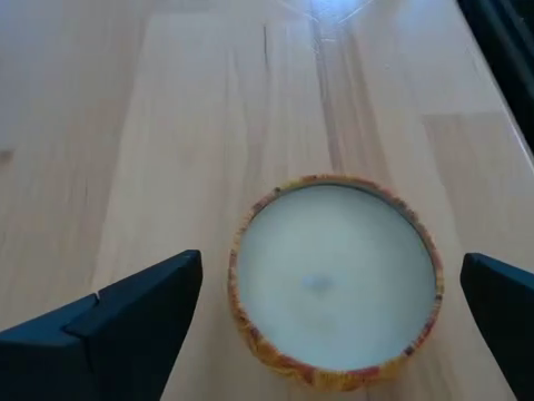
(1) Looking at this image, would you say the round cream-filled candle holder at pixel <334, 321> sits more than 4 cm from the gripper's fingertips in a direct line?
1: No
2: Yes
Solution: 1
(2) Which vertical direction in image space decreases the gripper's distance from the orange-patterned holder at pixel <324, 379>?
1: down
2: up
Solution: 1
